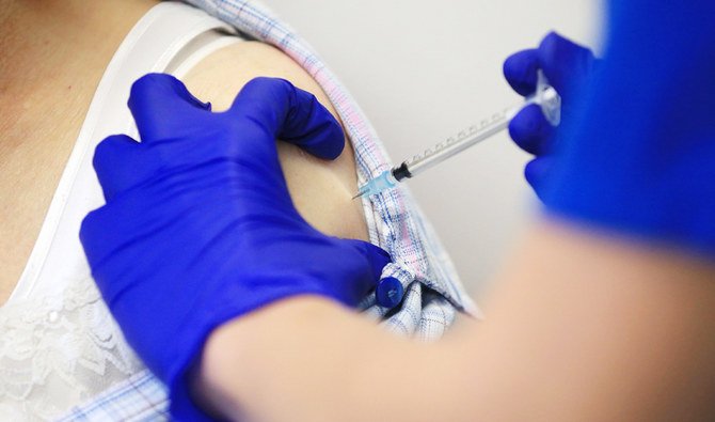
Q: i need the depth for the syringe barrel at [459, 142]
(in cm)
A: 42.5cm
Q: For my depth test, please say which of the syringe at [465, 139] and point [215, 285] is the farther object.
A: the syringe at [465, 139]
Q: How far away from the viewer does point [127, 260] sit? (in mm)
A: 382mm
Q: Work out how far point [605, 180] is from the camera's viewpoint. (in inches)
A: 10.8in
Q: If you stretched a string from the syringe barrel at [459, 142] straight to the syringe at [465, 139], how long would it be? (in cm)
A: 0.4cm
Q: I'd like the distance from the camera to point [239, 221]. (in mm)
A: 362mm
